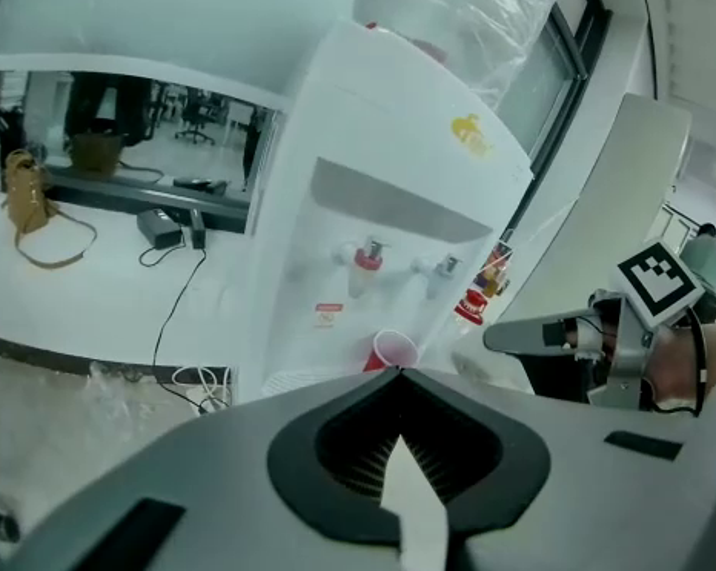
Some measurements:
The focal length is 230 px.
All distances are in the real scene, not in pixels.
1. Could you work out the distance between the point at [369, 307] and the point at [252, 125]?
77.9 centimeters
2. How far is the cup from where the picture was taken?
36.3 centimeters
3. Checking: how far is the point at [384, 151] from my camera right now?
15.9 centimeters
